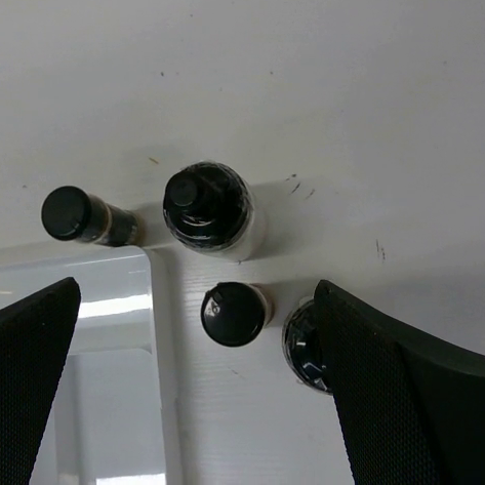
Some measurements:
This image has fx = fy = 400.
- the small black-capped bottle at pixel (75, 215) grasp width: 35 mm
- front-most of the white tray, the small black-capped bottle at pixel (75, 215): the small black-capped bottle
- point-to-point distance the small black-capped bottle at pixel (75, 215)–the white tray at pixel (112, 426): 204 mm
